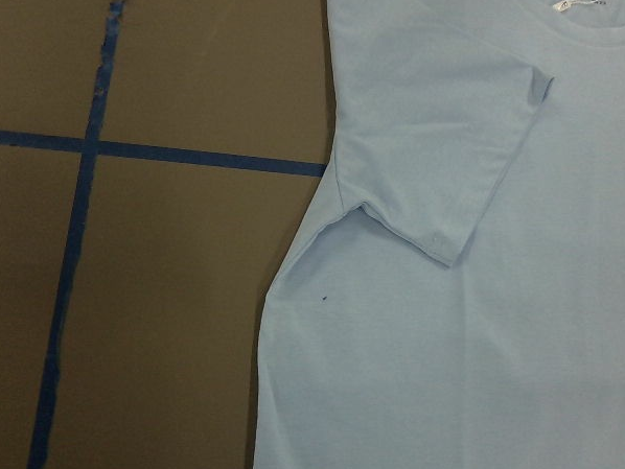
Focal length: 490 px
**The point at (353, 163) closer than the point at (187, 353)? (yes/no)**
no

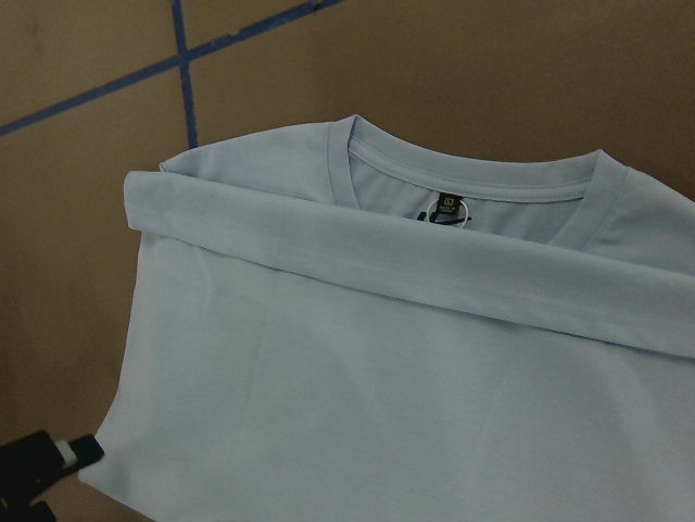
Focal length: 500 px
**The point at (406, 184) closer than the point at (219, 425)? (yes/no)**
yes

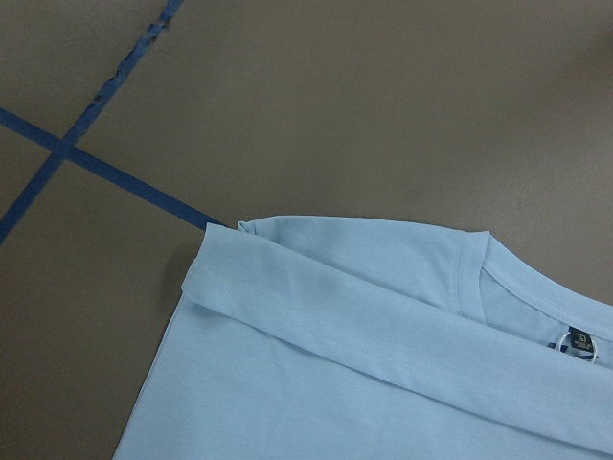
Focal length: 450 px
**The point at (214, 419) closer than the point at (380, 169)? (yes/no)**
yes

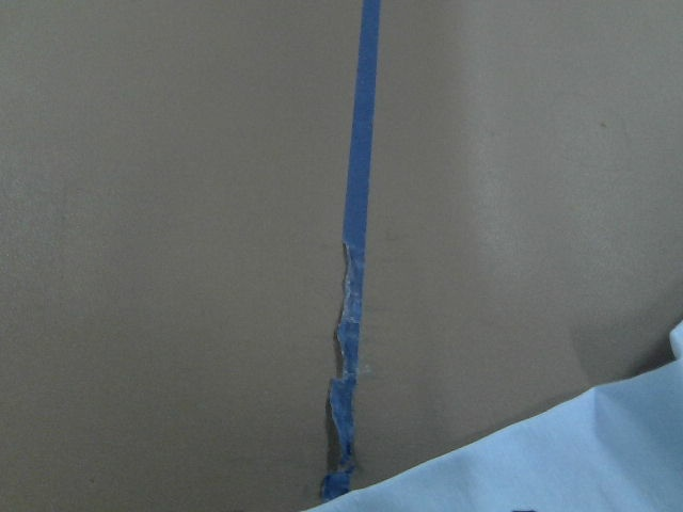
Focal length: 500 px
**The point at (382, 422) closer than the point at (677, 33)? (yes/no)**
yes

